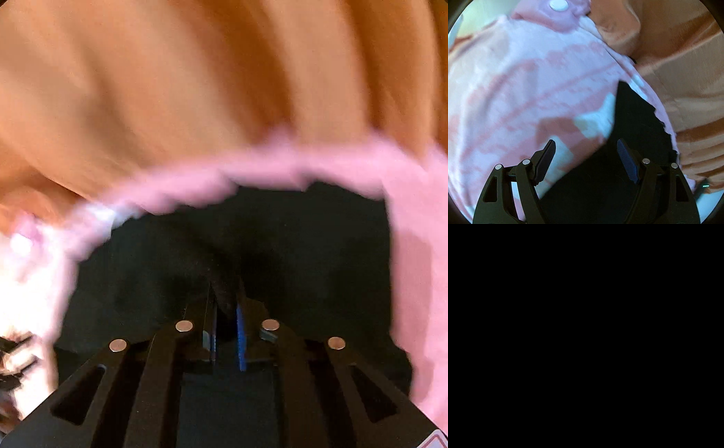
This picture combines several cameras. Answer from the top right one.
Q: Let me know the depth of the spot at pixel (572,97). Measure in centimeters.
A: approx. 18.8 centimeters
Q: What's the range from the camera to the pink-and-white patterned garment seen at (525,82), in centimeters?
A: approx. 15.5 centimeters
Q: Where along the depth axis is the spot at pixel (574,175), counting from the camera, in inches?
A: approx. 5.7 inches
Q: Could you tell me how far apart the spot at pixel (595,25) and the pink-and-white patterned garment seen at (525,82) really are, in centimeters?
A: approx. 24.4 centimeters
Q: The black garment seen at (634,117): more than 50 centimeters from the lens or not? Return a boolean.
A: false
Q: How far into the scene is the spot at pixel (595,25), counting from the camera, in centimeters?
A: approx. 22.5 centimeters
